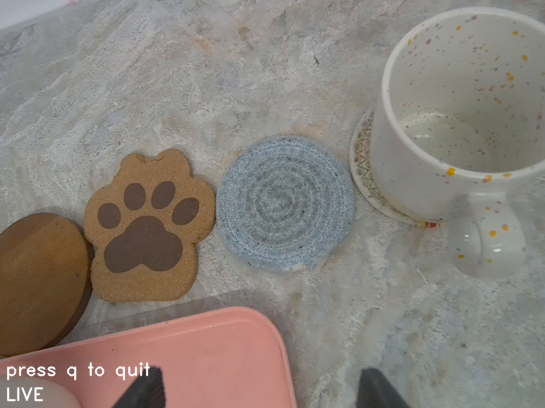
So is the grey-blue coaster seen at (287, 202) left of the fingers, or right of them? right
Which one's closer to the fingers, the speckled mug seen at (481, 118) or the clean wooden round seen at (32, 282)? the speckled mug
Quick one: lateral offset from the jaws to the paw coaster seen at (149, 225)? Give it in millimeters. 88 mm to the left
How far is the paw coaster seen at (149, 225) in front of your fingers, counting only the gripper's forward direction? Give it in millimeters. 180 mm
